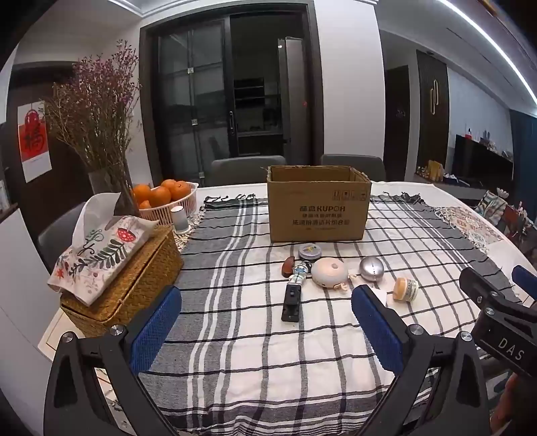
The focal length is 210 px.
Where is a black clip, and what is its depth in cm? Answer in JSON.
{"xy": [291, 302], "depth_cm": 28.9}
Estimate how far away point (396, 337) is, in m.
0.060
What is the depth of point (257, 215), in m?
0.626
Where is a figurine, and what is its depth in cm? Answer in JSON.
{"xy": [300, 271], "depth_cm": 37.0}
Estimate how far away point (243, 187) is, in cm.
86.4
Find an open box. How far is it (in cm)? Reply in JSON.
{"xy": [319, 208], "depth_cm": 43.6}
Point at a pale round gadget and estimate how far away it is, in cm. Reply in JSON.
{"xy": [329, 272], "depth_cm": 35.0}
